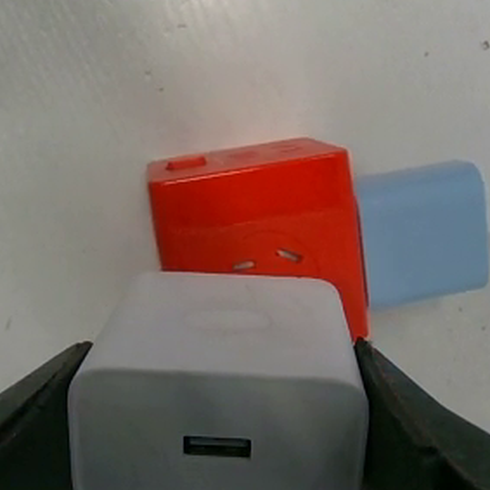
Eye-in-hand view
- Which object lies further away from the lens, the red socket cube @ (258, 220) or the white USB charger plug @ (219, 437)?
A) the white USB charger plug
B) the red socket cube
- B)
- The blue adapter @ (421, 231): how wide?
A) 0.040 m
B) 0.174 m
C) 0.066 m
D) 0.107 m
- A)
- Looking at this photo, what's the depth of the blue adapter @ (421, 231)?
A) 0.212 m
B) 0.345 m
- A)
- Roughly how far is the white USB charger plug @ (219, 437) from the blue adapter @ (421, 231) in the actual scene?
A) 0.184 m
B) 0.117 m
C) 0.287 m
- B)
